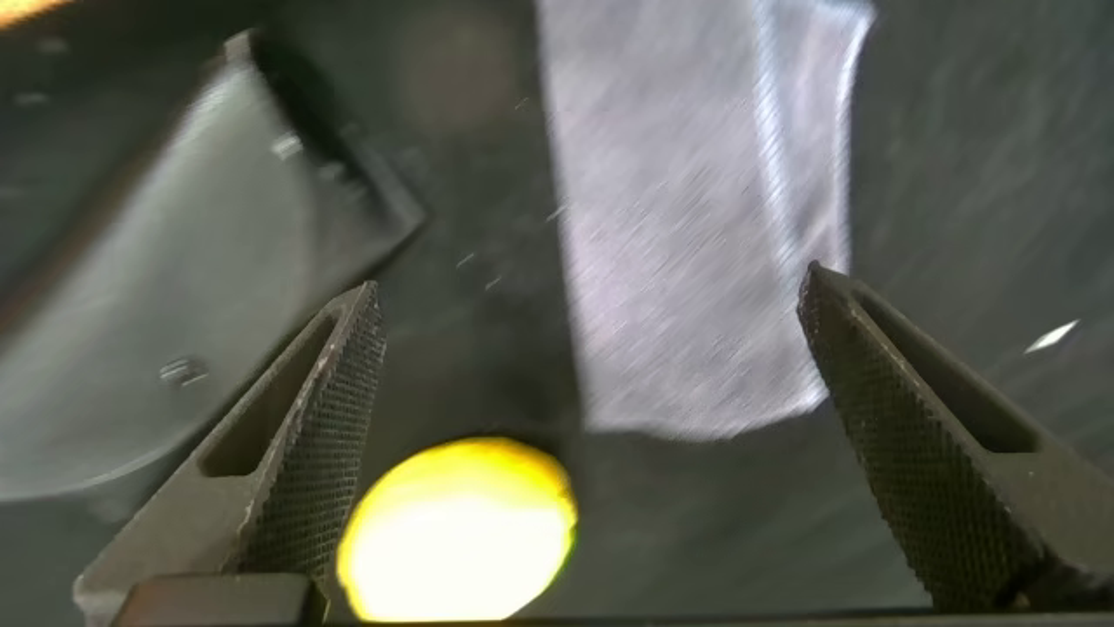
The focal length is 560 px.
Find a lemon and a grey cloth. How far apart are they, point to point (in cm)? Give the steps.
Lemon: at (462, 523), depth ≈ 18.7 cm
Grey cloth: at (698, 87), depth ≈ 17.0 cm
Offset across the image ≈ 15.7 cm
Depth offset = 18.7 - 17.0 = 1.7 cm
Distance = sqrt(offset across the image^2 + depth offset^2) = sqrt(15.7^2 + 1.7^2) = 15.8 cm
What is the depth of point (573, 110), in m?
0.18
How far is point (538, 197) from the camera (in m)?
0.20
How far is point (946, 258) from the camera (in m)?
0.23
